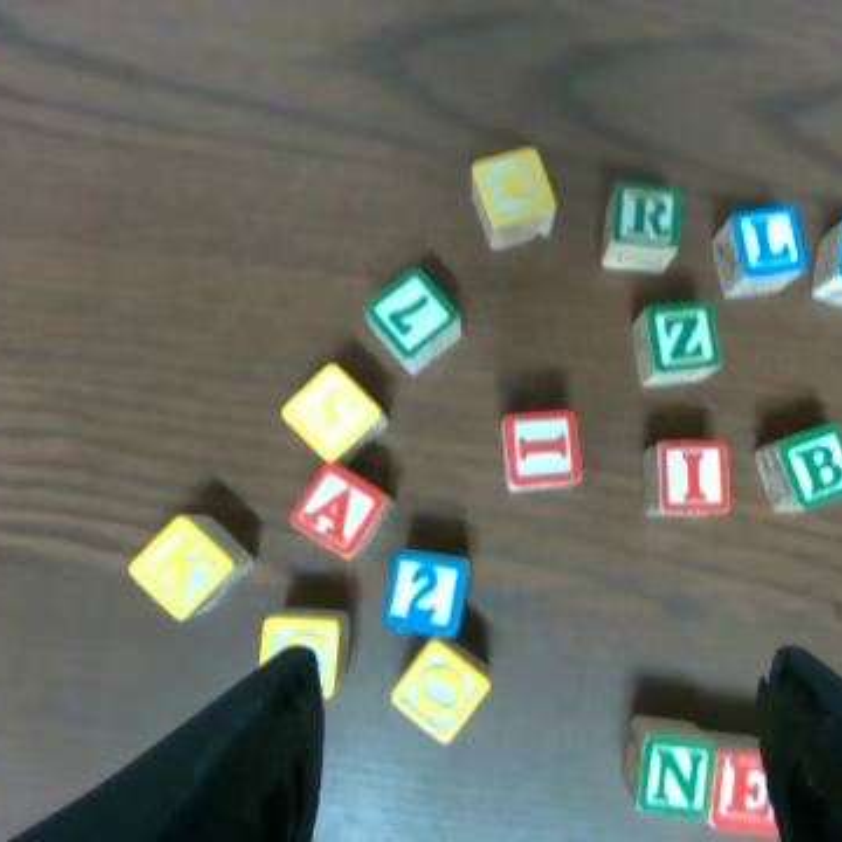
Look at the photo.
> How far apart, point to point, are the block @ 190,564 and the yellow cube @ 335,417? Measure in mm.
80 millimeters
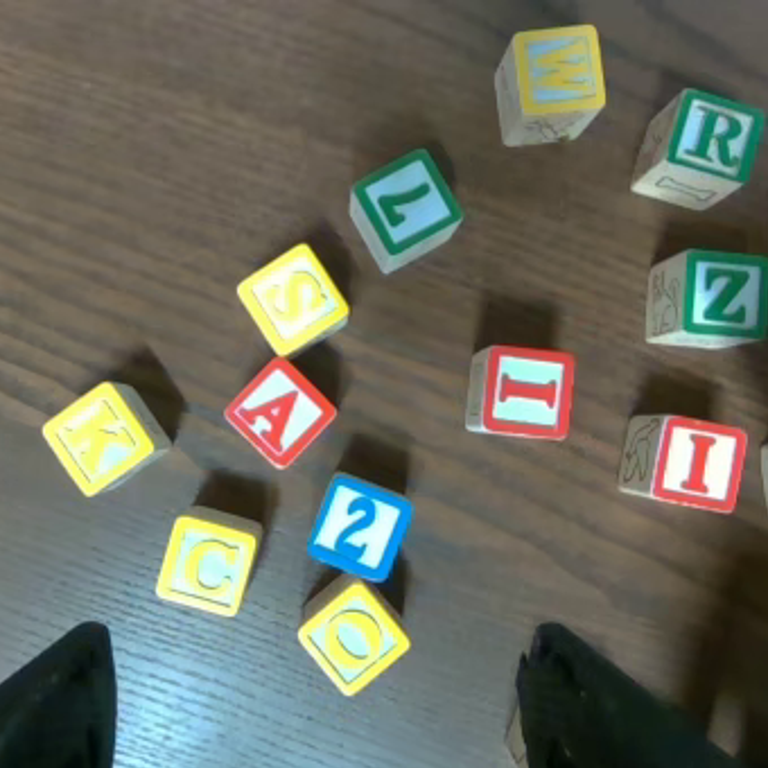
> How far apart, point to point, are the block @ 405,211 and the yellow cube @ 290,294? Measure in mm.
50 millimeters
